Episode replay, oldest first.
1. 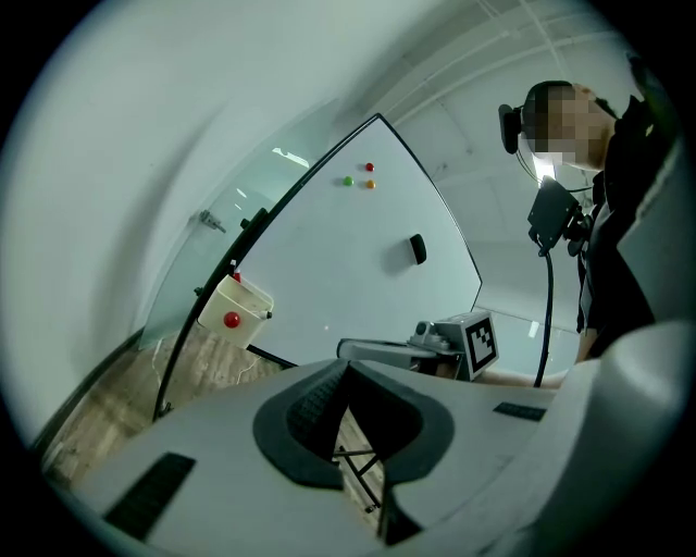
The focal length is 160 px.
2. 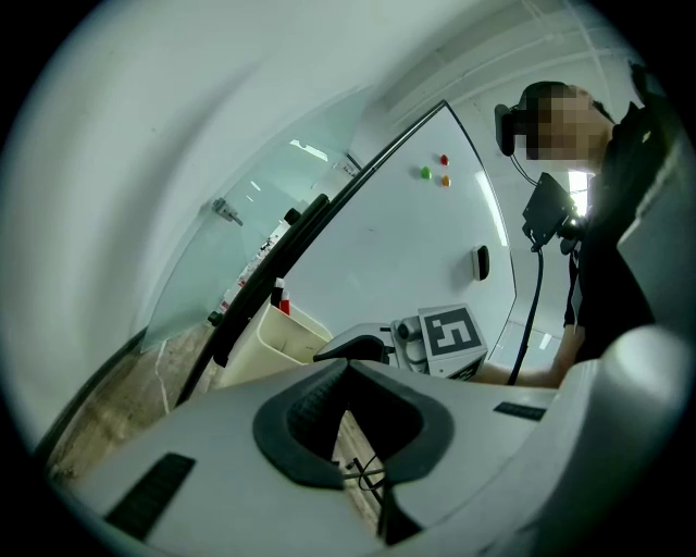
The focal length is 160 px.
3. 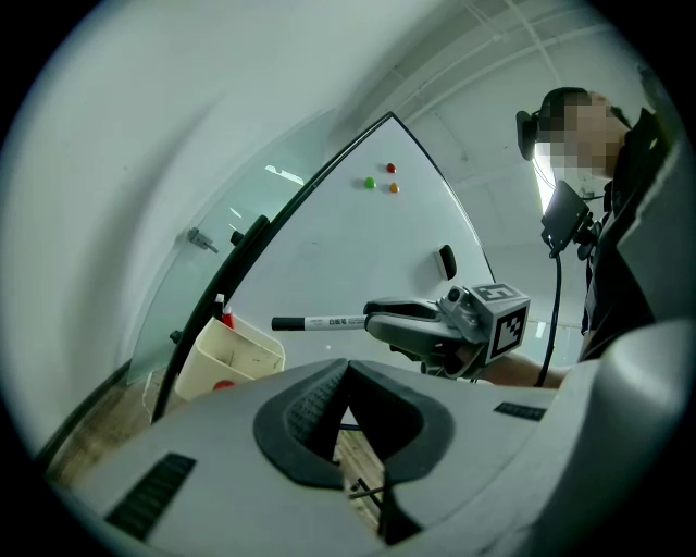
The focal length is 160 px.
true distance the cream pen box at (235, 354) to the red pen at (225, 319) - 2.0 inches.
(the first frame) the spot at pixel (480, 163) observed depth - 63.1 inches.
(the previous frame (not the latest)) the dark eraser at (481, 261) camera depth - 16.5 inches.
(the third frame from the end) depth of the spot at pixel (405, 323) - 24.2 inches.
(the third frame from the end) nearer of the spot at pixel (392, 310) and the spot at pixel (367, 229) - The spot at pixel (367, 229).
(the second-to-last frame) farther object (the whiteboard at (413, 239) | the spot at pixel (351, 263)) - The whiteboard at (413, 239).
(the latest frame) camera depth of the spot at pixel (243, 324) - 9.3 inches.
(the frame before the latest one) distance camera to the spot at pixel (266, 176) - 32.4 inches.
